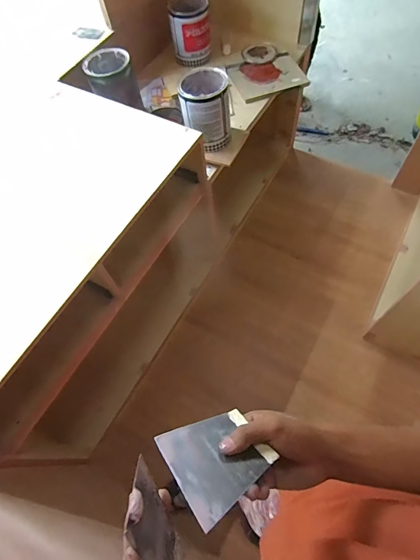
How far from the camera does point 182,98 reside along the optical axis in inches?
42.87

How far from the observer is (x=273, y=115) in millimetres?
1846

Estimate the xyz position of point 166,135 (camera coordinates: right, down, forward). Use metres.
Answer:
(-0.133, -0.440, 1.041)

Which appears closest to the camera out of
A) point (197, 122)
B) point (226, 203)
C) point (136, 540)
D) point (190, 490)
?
point (136, 540)

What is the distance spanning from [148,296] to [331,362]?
34.19 inches

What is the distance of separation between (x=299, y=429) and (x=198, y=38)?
1.62m

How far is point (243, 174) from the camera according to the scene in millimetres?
1778

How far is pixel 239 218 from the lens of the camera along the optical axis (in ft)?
5.79

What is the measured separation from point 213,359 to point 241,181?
3.006ft

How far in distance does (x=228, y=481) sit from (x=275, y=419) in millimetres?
78

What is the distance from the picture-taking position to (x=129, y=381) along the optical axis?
147.8cm

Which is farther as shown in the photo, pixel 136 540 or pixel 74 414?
pixel 74 414

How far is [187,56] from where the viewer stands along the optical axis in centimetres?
151.5

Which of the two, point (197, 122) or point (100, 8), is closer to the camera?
point (197, 122)

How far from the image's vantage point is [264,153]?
1865 mm

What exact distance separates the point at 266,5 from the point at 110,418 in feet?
6.25

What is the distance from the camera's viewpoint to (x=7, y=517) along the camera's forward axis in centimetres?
65.0

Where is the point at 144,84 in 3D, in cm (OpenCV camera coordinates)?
(-29.0, -86.1, 151.2)

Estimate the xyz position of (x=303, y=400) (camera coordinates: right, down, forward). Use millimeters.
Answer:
(385, 498, 1396)

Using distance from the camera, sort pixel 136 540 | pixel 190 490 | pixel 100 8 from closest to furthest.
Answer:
pixel 136 540
pixel 190 490
pixel 100 8

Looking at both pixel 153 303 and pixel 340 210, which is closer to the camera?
pixel 153 303

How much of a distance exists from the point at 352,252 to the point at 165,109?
44.82 inches

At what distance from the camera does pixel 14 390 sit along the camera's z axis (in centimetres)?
89.0
